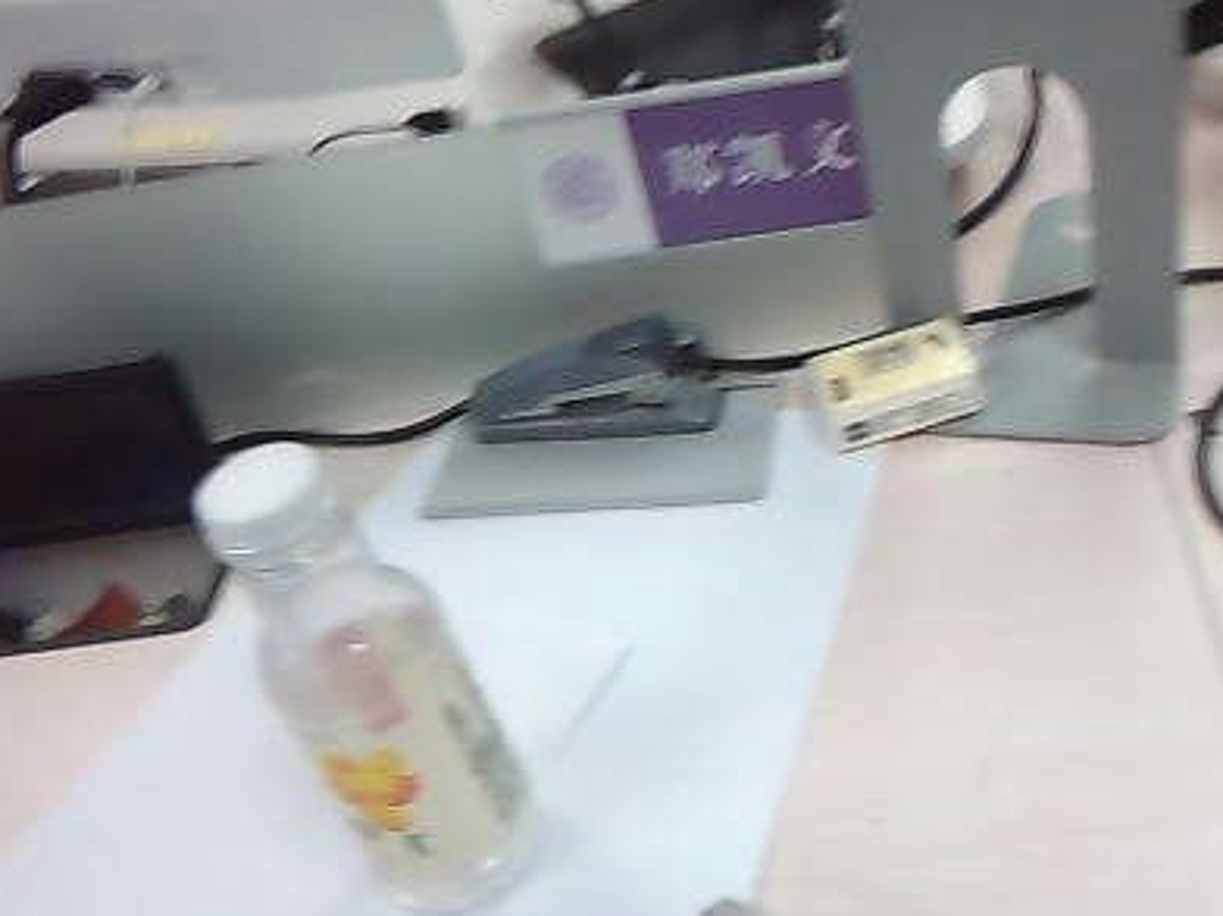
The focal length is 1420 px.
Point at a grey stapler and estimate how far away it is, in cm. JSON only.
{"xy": [633, 379], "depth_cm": 74.2}
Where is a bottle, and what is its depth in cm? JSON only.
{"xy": [361, 661], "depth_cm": 47.7}
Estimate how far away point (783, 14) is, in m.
0.98
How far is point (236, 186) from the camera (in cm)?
72.4
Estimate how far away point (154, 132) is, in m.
0.83
